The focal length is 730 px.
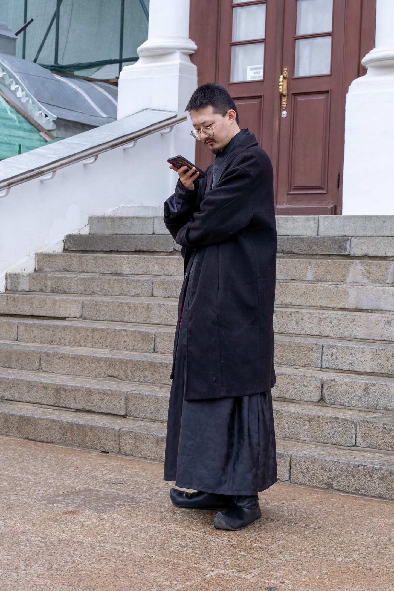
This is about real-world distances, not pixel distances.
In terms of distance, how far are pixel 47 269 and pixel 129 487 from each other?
3.24m

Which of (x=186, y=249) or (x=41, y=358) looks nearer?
(x=186, y=249)

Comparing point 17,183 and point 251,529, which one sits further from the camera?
point 17,183

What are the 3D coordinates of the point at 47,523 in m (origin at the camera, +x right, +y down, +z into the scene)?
(-0.64, 0.97, 3.12)

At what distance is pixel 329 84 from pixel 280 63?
605mm

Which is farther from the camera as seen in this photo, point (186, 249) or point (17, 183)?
point (17, 183)

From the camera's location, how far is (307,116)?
24.0 ft

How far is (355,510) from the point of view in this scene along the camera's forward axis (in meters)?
3.40

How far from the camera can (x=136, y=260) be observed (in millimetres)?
6082

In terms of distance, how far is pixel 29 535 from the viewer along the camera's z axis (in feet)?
9.73

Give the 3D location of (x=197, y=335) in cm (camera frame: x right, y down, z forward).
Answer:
(0, 17, 314)

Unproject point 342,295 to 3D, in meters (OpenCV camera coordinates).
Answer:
(0.98, 0.00, 4.92)

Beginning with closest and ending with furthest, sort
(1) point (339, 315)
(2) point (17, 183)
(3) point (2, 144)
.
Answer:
(1) point (339, 315) < (2) point (17, 183) < (3) point (2, 144)

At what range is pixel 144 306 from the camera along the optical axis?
5.46 meters

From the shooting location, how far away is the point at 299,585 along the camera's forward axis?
8.27 ft

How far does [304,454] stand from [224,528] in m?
0.84

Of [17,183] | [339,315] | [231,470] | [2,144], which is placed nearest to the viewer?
[231,470]

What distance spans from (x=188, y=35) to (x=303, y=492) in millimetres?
5865

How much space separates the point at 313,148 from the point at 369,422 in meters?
4.03

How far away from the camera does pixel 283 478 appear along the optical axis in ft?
12.6

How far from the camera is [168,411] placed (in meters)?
3.65

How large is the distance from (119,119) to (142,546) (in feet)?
19.2

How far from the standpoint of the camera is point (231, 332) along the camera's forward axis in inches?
122
